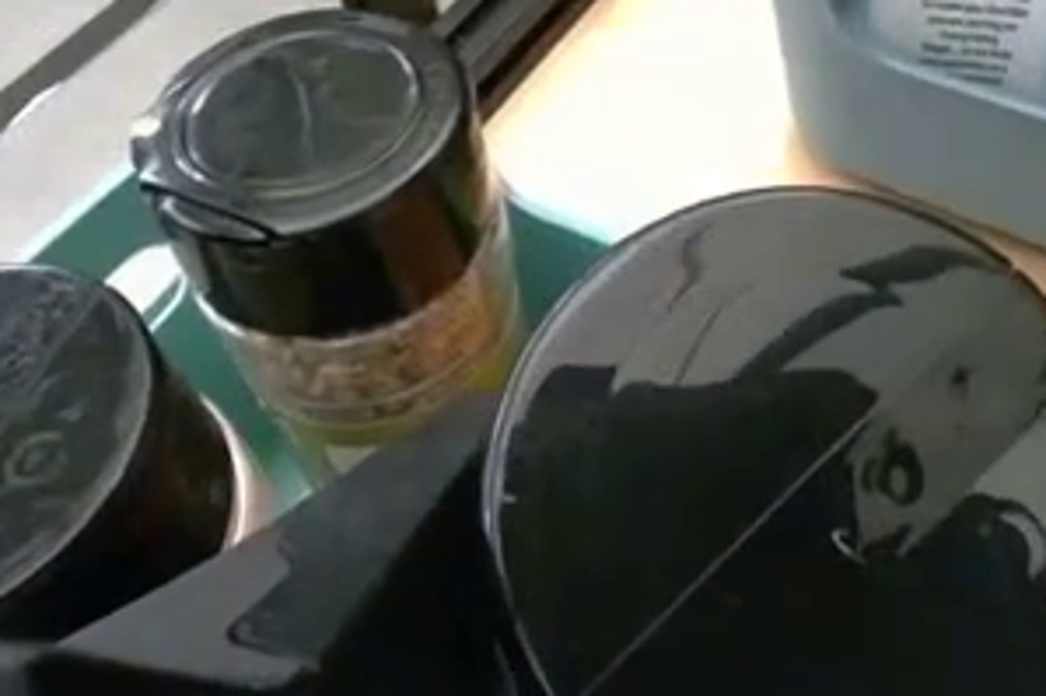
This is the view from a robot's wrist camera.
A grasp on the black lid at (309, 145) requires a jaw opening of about 42 mm.
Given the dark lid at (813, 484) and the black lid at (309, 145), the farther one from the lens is the black lid.
